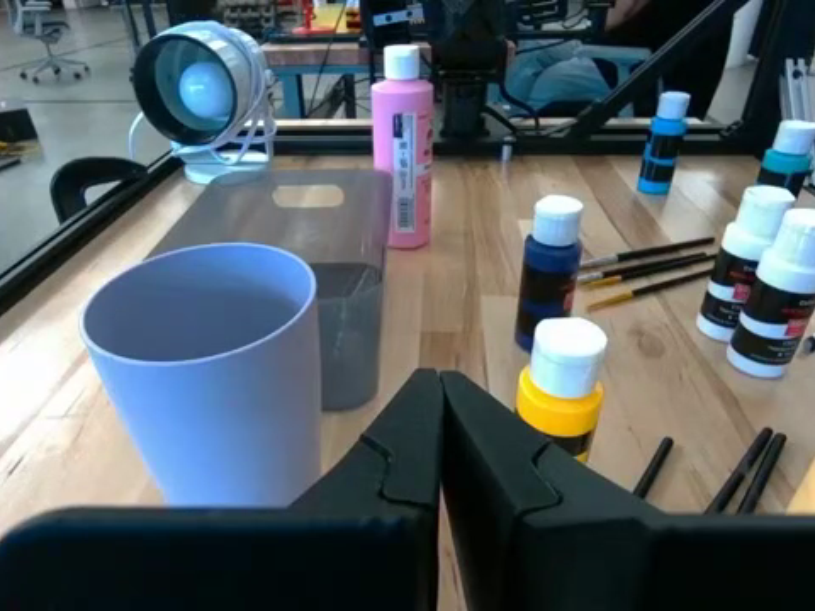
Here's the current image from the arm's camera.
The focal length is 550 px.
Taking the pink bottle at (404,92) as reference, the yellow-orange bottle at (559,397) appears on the right side in the photo.
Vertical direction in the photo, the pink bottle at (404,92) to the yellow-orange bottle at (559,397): down.
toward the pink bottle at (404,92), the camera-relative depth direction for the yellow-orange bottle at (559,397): farther
